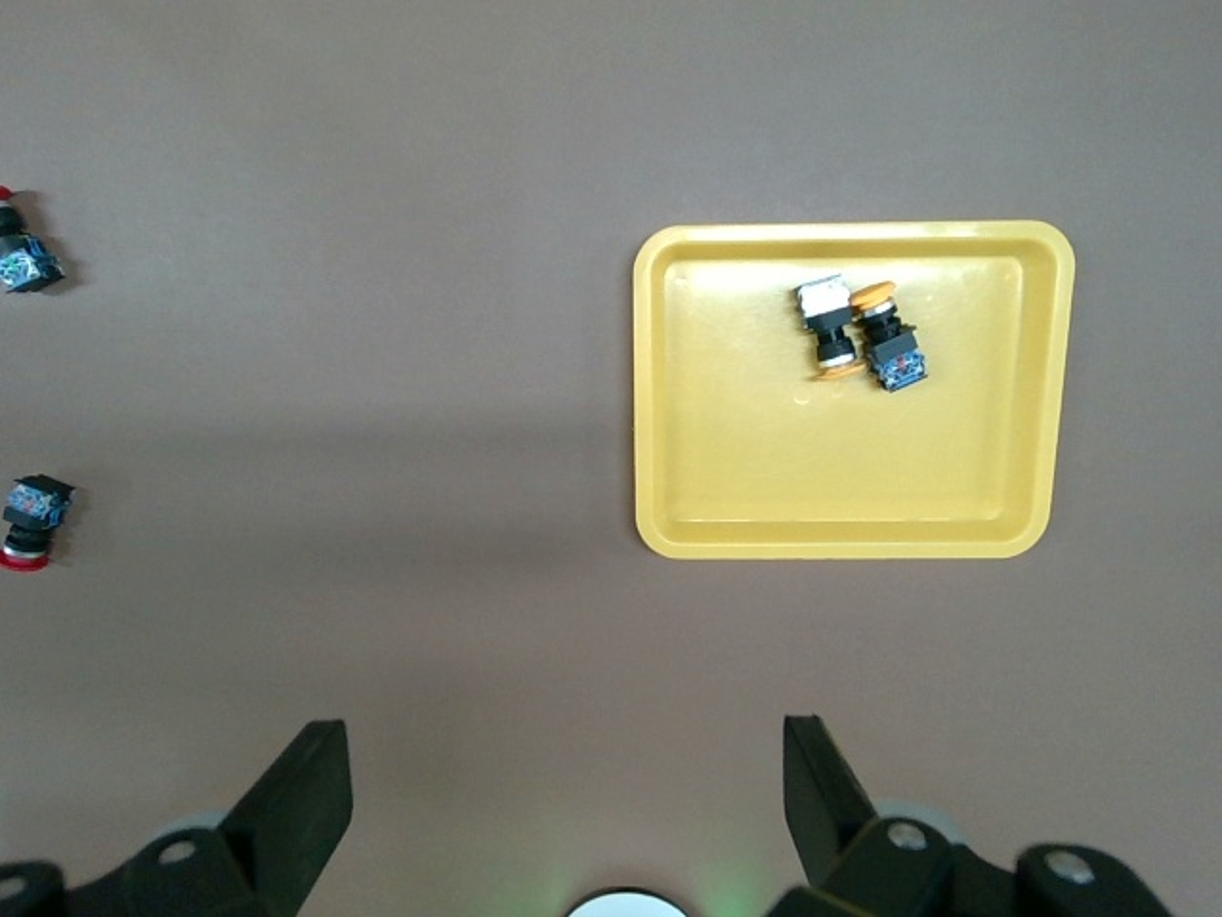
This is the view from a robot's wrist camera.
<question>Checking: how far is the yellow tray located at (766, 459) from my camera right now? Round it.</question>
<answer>It's 62 cm away.</answer>
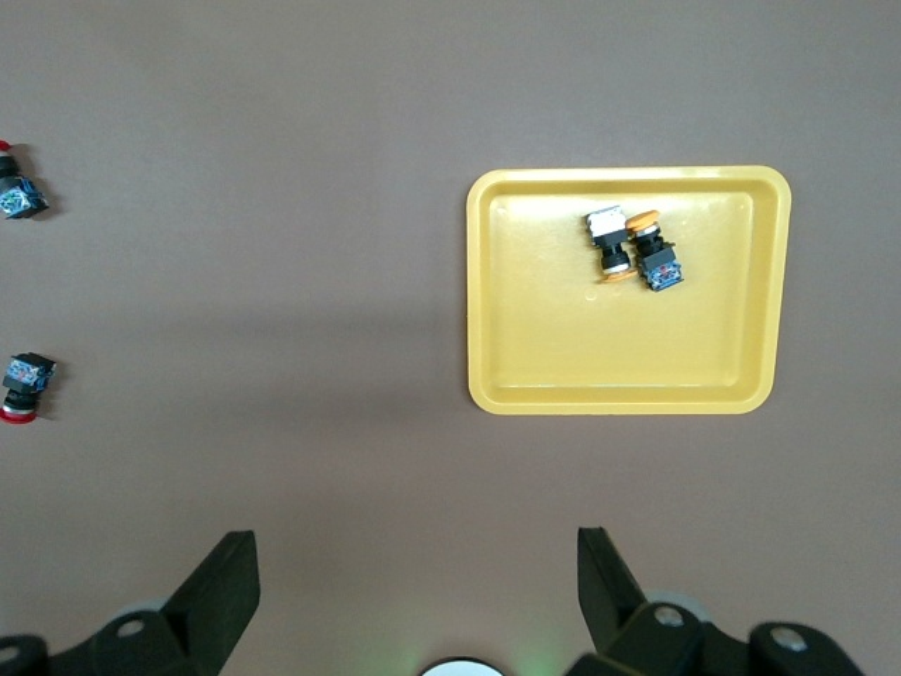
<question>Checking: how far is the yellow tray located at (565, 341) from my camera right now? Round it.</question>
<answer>It's 62 cm away.</answer>
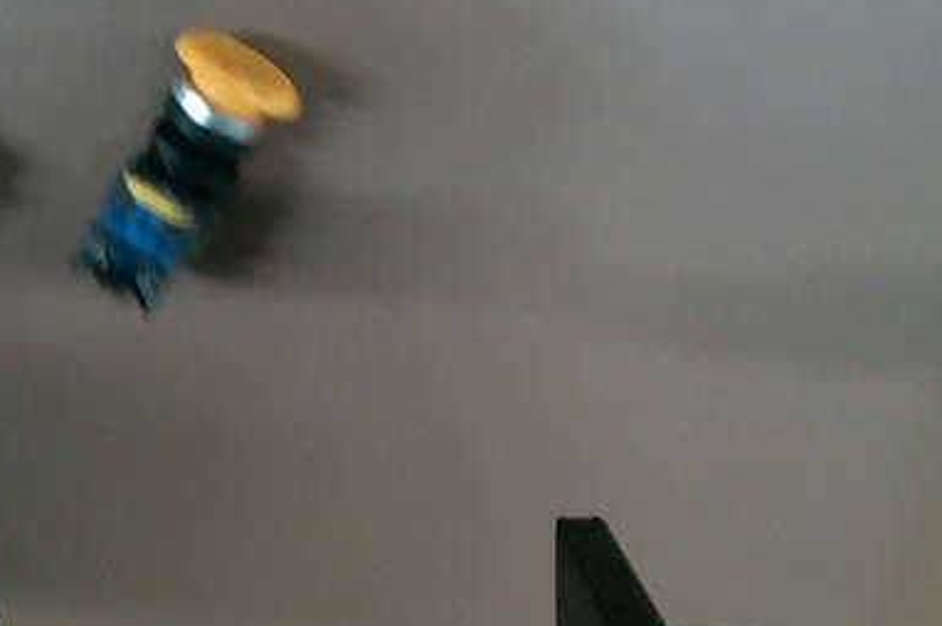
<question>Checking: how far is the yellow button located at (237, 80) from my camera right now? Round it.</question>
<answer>It's 27 cm away.</answer>
